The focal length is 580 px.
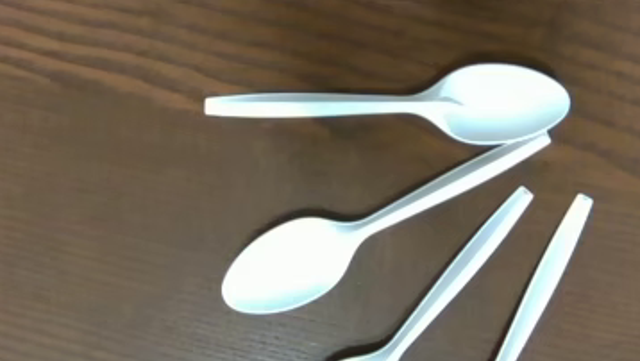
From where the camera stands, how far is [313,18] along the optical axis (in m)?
0.28

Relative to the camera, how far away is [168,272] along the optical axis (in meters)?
0.28

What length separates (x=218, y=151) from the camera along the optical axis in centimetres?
28.2

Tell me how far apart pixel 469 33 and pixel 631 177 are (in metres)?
0.10

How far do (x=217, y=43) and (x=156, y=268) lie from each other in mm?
112

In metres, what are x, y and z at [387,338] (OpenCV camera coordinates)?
(0.032, 0.075, 0.270)

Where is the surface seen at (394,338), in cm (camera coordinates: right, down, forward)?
(3.5, 7.4, 26.7)

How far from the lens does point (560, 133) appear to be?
0.27m

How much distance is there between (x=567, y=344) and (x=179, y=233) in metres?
0.19

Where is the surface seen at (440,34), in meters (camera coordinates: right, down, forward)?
(0.058, -0.070, 0.281)

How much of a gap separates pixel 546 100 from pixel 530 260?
75 mm

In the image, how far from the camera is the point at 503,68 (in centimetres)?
26.9

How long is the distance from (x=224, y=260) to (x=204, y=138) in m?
0.06

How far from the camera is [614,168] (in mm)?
272

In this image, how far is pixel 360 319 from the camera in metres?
0.27

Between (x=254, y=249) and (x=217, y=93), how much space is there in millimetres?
78

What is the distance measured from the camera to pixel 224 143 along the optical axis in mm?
282

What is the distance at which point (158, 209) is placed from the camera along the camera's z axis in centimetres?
28.1
